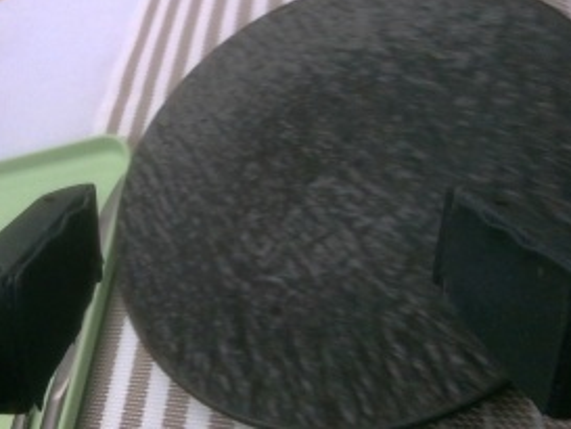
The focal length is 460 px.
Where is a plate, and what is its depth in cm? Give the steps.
Location: (369, 187)
Opposite edges: (187, 389), (558, 12)
Apparent span = sqrt((558 - 187)^2 + (389 - 12)^2) = 529 px
True span ≈ 19.5 cm
Depth = focal length * true span / apparent span = 460 * 19.5 / 529 = 17.0 cm
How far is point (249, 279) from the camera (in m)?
0.188
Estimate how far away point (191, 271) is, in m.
0.201
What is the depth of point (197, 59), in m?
0.302
